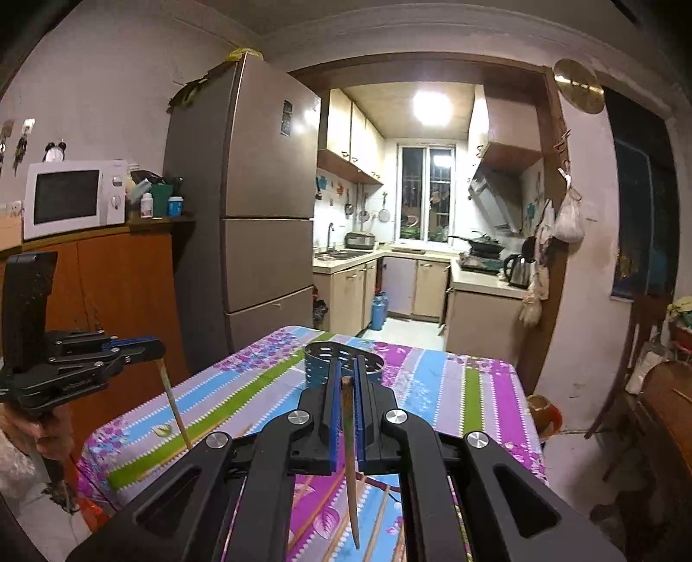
Operator: So how far away from us is the surface at <381, 233> in this picture? Give it in m. Roughly is fine.
Robot: approx. 3.5 meters
Operator: What's the distance from my viewpoint to the surface at <554, 233>? Give it in m. Roughly is fine.
Robot: approx. 1.0 meters
Operator: Estimate, in the real 3D scene, the distance from the surface at <494, 151> to the surface at <360, 134>. Give it in m. Roughly is fine.
Robot: approx. 1.4 meters
Operator: For the surface at <354, 267> and the surface at <494, 151>, which is farther from the camera?
Robot: the surface at <354, 267>
Operator: Kindly provide the distance between the surface at <188, 328> and the surface at <319, 93>. Give it in m. Roughly is fine.
Robot: approx. 1.9 meters
Operator: Estimate the real-world distance between the surface at <354, 267> and the surface at <381, 233>. Give it in m. Roughly is fine.
Robot: approx. 1.5 meters
Operator: How far off is the surface at <188, 328> from whoever took this picture? Give it in m. Roughly is fine.
Robot: approx. 1.1 meters
Operator: Guess how far the surface at <319, 93> is from the lens. Give it in m. Roughly is fine.
Robot: approx. 1.6 meters
